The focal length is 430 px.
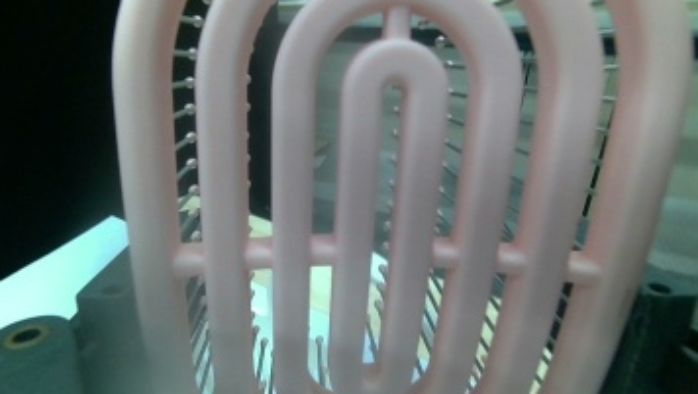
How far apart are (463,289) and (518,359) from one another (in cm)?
1.6

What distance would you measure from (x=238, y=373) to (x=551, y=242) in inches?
2.04

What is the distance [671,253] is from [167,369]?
1.569 meters

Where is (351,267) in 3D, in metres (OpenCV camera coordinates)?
(0.000, 0.011, 0.064)

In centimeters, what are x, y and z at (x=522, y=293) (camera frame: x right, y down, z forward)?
(2.6, 1.5, 6.5)

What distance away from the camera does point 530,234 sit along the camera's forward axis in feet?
0.208

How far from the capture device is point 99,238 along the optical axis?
440 millimetres

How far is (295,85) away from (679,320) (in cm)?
7.3

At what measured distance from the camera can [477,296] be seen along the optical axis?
0.066 metres

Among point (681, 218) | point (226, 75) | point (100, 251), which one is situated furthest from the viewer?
point (681, 218)

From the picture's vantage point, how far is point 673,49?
5.9 centimetres

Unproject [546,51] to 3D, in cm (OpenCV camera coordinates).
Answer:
(2.7, -2.0, 6.0)

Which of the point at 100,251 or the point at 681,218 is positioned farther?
the point at 681,218

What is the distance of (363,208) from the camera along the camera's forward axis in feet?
0.203

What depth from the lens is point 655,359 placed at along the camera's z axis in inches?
2.97

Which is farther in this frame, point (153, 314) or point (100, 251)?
point (100, 251)

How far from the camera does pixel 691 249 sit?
4.126ft

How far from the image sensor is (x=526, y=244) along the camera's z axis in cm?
6.4

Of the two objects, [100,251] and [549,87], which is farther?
[100,251]

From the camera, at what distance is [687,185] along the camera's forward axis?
1.154 metres

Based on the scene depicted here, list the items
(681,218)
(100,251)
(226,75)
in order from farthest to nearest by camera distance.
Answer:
(681,218) > (100,251) > (226,75)

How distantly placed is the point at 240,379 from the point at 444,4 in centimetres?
6.4
